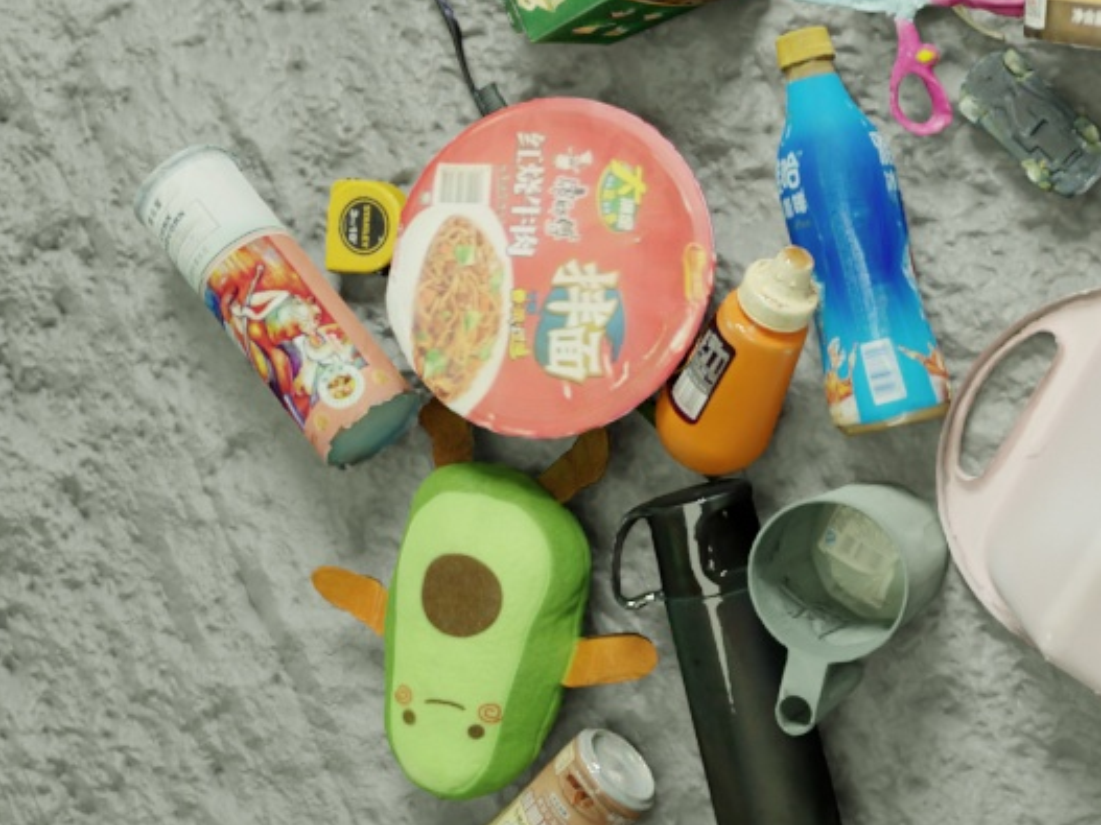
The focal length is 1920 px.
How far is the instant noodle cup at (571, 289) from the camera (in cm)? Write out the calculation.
Edge pixels: (552, 97), (552, 440)
Real size parallel to the image plane: about 19.5 cm
Size in the image = 440 - 97 = 343 px
Depth = focal length * real size / size in the image = 1920 * 19.5 / 343 = 109.2 cm
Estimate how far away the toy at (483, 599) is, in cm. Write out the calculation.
Edge pixels: (442, 404), (442, 799)
Real size parallel to the image plane: about 22.9 cm
Size in the image = 799 - 404 = 395 px
Depth = focal length * real size / size in the image = 1920 * 22.9 / 395 = 111.3 cm
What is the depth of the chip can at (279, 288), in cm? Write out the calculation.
Edge pixels: (166, 160), (389, 446)
Real size parallel to the image plane: about 22.0 cm
Size in the image = sqrt((389 - 166)^2 + (446 - 160)^2) = 363 px
Depth = focal length * real size / size in the image = 1920 * 22.0 / 363 = 116.4 cm
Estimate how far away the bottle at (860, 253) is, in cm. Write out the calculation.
Edge pixels: (801, 27), (896, 426)
Real size parallel to the image plane: about 22.1 cm
Size in the image = sqrt((896 - 801)^2 + (426 - 27)^2) = 410 px
Depth = focal length * real size / size in the image = 1920 * 22.1 / 410 = 103.5 cm
